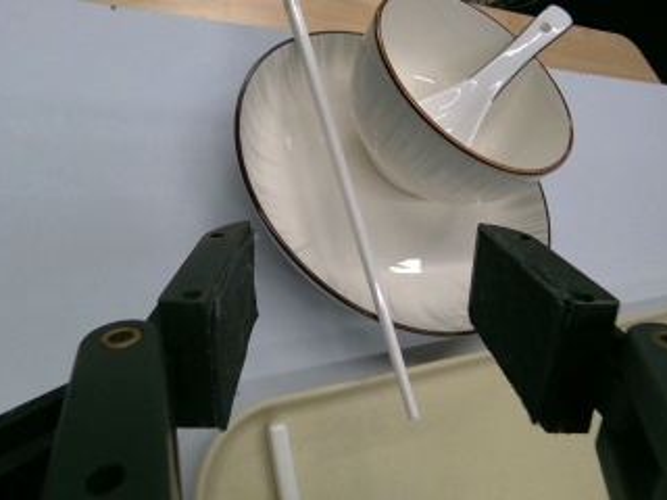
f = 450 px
From this vantage point, how far off is the spot at pixel (484, 390) (cm)? Roughly is fine. Just the number.

23

How far into the scene is the spot at pixel (432, 219), counting from the camera (cm)? Roughly is fine. Just the number.

26

From the camera's point of view, is the spot at pixel (48, 203) more than 9 centimeters away? True or false?

true

The spot at pixel (121, 57) nearer to the lens than the spot at pixel (542, 365)? True or false?

false

The spot at pixel (311, 371) or the spot at pixel (618, 82): which one is nearer the camera?

spot at pixel (311, 371)

